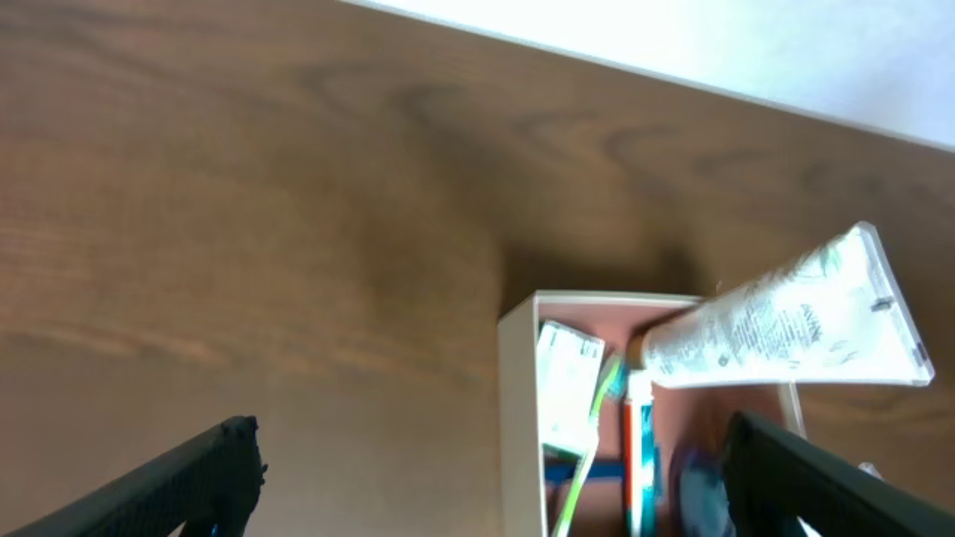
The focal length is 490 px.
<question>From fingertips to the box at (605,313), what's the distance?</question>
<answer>Approximately 11.2 in.</answer>
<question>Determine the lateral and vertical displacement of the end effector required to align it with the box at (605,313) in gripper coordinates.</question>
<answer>Right by 3.7 in / down by 4.6 in.</answer>
